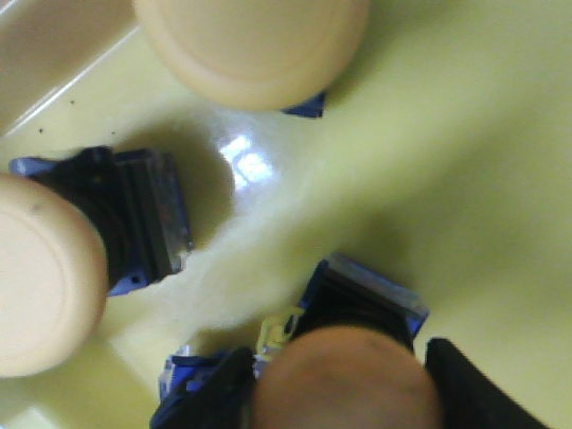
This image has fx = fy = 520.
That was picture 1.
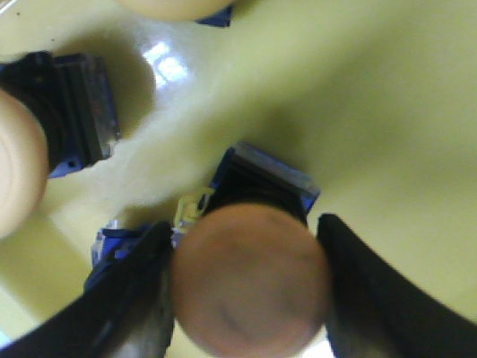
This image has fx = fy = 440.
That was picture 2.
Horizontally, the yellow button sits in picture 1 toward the left.
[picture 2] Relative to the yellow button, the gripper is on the right.
